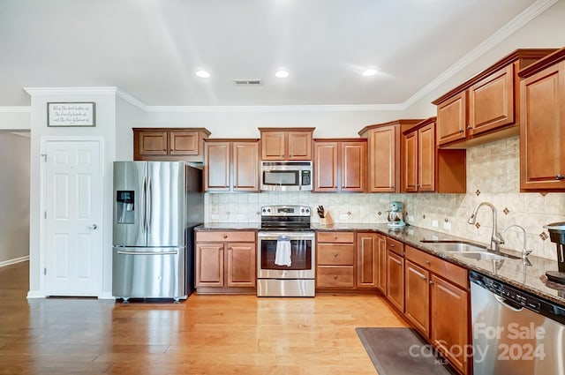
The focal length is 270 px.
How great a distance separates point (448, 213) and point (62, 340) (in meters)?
4.40

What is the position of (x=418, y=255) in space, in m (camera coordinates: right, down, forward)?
(1.33, 0.66, 2.62)

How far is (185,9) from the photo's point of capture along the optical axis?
2.11 metres

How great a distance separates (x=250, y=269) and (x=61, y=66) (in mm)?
3379

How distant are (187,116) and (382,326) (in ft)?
13.7

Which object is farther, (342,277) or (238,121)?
(238,121)

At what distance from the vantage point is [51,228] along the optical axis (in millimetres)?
3707

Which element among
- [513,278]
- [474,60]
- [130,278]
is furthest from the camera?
[130,278]

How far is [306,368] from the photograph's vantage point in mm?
2258

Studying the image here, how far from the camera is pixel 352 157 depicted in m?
4.18

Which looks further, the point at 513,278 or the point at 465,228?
the point at 465,228

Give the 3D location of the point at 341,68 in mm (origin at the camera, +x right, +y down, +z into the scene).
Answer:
(679, -1378, 3109)

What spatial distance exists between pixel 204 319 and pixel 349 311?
5.72 ft

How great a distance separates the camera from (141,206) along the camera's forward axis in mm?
3568

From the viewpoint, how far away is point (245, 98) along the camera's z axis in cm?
412

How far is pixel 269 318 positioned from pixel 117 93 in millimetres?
3637

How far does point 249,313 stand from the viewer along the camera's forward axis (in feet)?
10.7

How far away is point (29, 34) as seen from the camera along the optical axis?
2465 mm

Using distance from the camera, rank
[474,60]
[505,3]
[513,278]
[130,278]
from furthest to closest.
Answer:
[130,278] → [474,60] → [505,3] → [513,278]

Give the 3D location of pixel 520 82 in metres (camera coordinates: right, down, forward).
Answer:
(1.61, -0.71, 1.81)

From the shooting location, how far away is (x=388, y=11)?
2.13m

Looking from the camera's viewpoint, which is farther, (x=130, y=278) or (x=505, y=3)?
(x=130, y=278)

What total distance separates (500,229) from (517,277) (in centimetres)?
103
